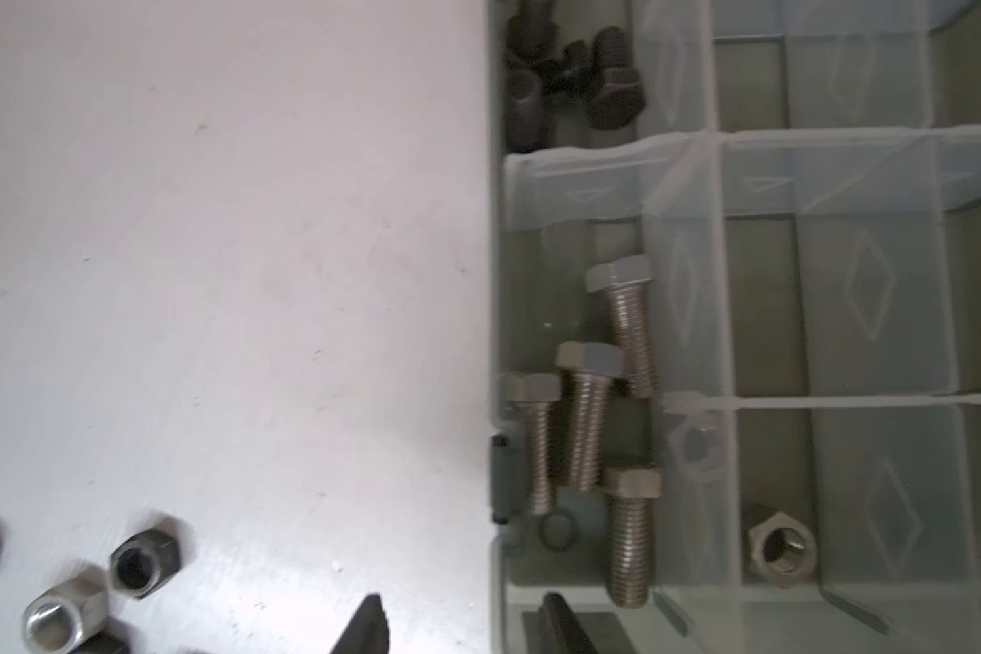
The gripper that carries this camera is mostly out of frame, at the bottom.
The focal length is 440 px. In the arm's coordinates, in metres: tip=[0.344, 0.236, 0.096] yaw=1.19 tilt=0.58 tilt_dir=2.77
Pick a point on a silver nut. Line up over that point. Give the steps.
Silver nut: at (783, 548)
Going straight down, the gripper lands at: (459, 526)
Offset right in the picture ≈ 0.125 m
Offset up in the picture ≈ -0.007 m
Picture right, in the arm's axes = (cos(yaw), sin(yaw)) = (cos(1.19), sin(1.19)) = (0.372, 0.928)
Picture up, in the arm's axes = (-sin(yaw), cos(yaw)) = (-0.928, 0.372)
Move = offset right × picture right + offset up × picture up = 0.125 × (0.372, 0.928) + (-0.007) × (-0.928, 0.372) = (0.053, 0.113) m
New position = tip + move = (0.344, 0.236) + (0.053, 0.113) = (0.397, 0.349) m
Distance to move = √(0.053² + 0.113²) = 0.125 m
Lined up before the move (within 0.02 m)? 0.125 ≥ 0.02, so no
